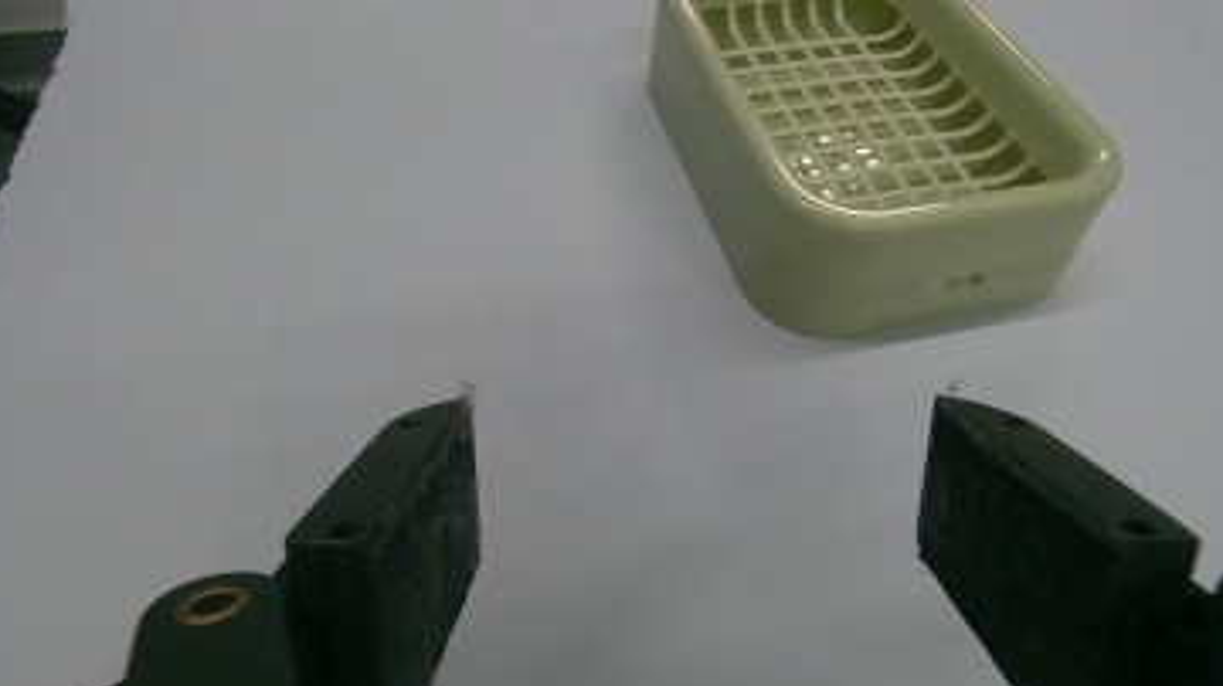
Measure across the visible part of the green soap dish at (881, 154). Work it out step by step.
True size ≈ 10.2 cm
Edges: (684, 169), (1119, 169)
Size in pixels = 1119 − 684 = 435 px
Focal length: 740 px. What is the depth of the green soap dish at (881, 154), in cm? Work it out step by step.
Distance from the camera = focal length × true size ÷ size in pixels = 740 × 10.2 ÷ 435 = 17.4 cm
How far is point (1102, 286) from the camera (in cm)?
18.6
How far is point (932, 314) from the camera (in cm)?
17.6
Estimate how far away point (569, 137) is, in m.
0.214
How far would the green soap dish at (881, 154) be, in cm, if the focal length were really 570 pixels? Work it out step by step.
Distance from the camera = focal length × true size ÷ size in pixels = 570 × 10.2 ÷ 435 = 13.4 cm
